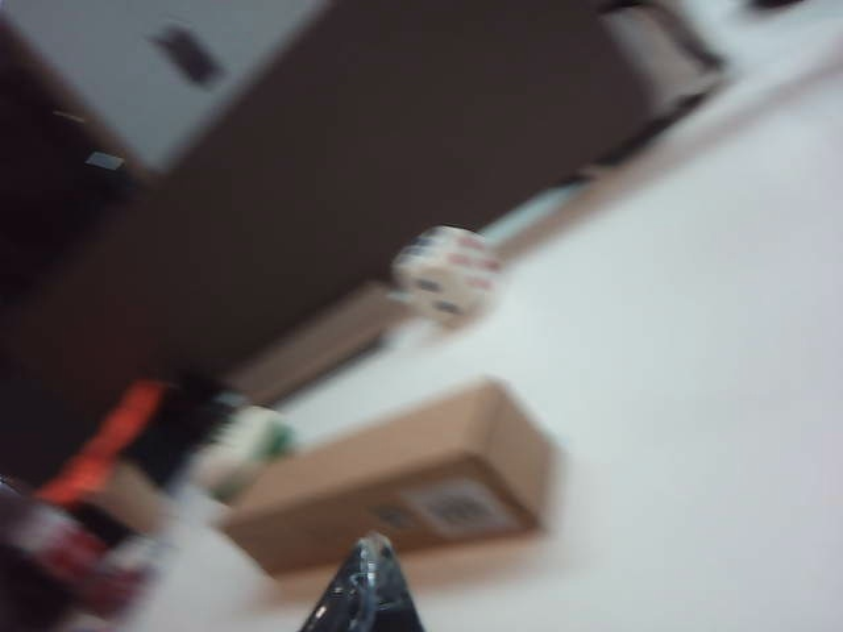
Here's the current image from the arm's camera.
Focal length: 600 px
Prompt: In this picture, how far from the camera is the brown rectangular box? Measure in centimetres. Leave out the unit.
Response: 34.2

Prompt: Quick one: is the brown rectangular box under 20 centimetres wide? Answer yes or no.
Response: yes

